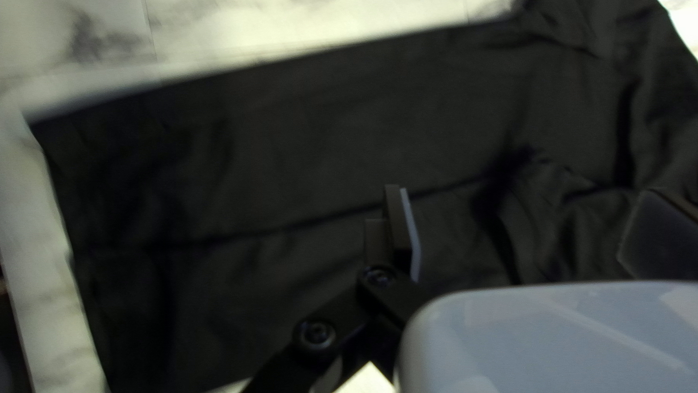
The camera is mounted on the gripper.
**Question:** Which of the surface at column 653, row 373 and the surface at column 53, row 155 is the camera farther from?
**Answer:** the surface at column 53, row 155

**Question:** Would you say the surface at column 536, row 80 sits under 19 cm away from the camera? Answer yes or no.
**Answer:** no

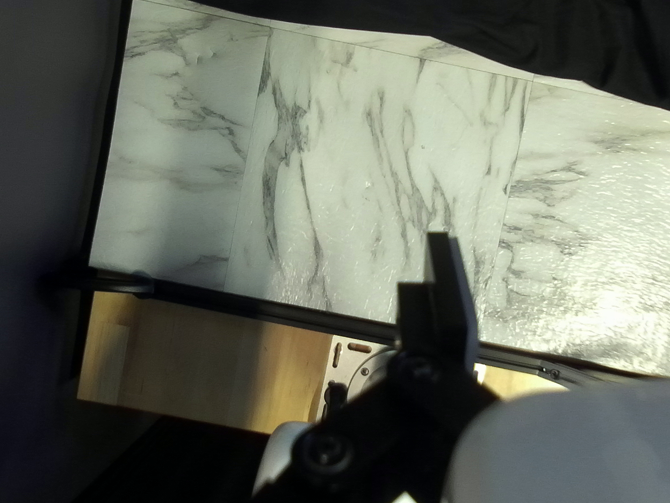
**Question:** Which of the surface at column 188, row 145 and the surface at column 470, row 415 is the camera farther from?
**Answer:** the surface at column 188, row 145

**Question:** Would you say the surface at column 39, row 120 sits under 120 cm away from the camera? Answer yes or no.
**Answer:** yes

